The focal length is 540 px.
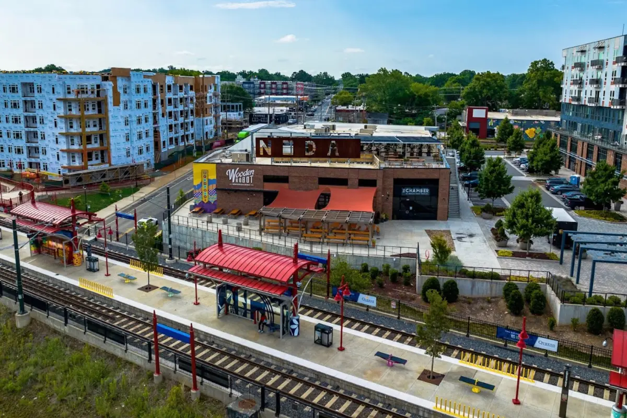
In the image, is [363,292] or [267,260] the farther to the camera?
[363,292]

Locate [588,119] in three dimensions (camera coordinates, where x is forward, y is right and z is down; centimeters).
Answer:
(7625, 3878, -1258)

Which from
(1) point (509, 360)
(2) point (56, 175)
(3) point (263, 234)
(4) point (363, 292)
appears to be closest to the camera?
(1) point (509, 360)

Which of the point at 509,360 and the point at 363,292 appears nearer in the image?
the point at 509,360

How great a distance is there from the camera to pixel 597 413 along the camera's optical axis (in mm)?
21375

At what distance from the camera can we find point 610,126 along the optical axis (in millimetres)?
68188

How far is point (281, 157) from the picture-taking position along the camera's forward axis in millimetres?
50438

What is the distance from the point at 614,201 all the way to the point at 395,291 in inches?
1120

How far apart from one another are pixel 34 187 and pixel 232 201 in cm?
3148

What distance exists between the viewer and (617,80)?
65.1m

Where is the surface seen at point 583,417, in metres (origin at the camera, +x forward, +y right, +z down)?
(21.00, 10.52, 8.10)

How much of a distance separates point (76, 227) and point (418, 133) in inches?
1707

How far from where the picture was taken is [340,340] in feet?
89.2

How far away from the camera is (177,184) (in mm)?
73375

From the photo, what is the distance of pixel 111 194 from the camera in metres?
66.7

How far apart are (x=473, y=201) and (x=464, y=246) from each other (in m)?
17.3

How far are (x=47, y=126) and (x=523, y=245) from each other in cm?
5968

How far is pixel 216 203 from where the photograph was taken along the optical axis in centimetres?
5156

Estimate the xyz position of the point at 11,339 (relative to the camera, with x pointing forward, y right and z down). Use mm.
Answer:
(29344, -16430, 7114)

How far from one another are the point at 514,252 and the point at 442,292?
31.1 feet

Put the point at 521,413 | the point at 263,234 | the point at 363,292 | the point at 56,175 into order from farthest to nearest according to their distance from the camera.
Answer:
the point at 56,175 → the point at 263,234 → the point at 363,292 → the point at 521,413

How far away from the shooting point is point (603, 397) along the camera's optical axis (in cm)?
2273

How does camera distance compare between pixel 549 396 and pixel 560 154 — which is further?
pixel 560 154
